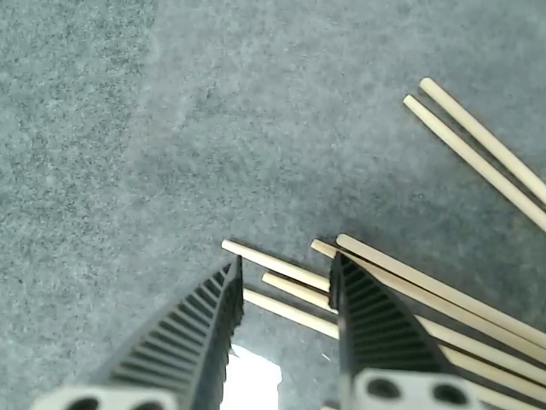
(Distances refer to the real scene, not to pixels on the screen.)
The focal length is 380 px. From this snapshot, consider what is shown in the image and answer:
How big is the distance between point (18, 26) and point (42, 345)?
186 millimetres

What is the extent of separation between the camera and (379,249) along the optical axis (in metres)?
0.18

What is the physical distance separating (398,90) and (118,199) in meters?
0.15

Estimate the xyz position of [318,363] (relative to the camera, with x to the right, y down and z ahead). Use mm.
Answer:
(22, 72, 177)

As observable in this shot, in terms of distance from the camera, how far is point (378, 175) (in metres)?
0.18

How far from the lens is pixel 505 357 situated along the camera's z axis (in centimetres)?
16.4

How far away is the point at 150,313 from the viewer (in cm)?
19.4

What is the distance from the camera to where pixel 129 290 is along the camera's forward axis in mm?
197

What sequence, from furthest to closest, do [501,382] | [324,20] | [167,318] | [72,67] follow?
[72,67]
[324,20]
[501,382]
[167,318]

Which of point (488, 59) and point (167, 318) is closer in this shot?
point (167, 318)

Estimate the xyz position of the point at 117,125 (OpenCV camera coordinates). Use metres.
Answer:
(-0.084, -0.044, 0.210)

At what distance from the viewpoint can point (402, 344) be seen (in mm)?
85

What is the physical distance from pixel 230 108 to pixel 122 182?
0.07 m

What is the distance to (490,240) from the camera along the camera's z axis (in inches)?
6.75

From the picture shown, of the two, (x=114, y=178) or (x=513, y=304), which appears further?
(x=114, y=178)

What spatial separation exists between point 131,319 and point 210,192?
0.07 meters

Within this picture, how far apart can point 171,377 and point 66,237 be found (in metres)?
0.15

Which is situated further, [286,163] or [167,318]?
[286,163]

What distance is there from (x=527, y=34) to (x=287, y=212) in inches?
5.51

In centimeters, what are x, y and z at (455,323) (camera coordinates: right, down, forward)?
(8.1, 5.1, 17.0)

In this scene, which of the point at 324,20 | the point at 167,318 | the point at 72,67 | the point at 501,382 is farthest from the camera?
the point at 72,67

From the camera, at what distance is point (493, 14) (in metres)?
0.18

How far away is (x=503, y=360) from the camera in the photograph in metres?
0.16
